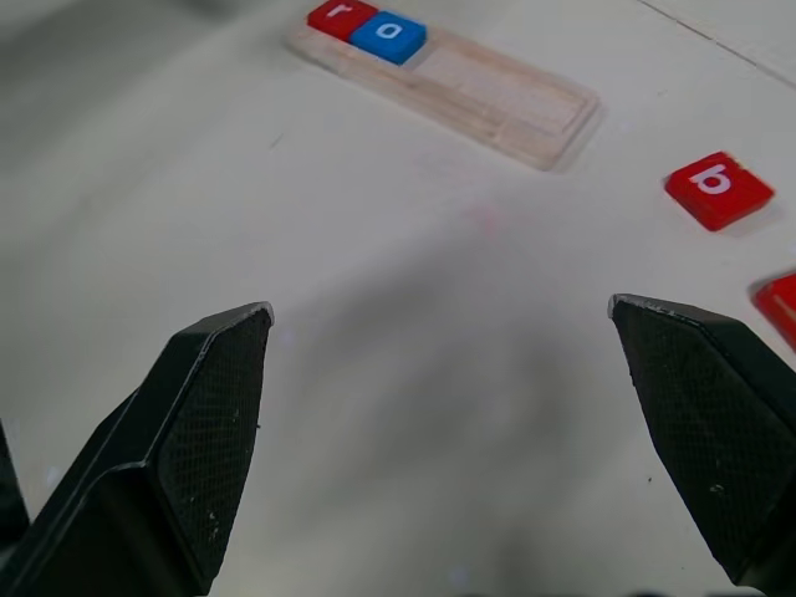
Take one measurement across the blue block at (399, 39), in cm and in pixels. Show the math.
Physical size ~ 3.3 cm
Edge pixels: (364, 24), (420, 49)
Size in pixels = sqrt((420 - 364)**2 + (49 - 24)**2) = 61 px
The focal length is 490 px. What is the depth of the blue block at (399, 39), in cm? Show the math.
Distance = focal length * physical size / size in pixels = 490 * 3.3 / 61 = 26.5 cm
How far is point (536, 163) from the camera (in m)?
0.220
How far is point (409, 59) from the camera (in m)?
0.257
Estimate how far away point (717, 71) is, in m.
0.250
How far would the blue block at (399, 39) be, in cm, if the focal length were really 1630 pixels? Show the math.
Distance = focal length * physical size / size in pixels = 1630 * 3.3 / 61 = 88.2 cm
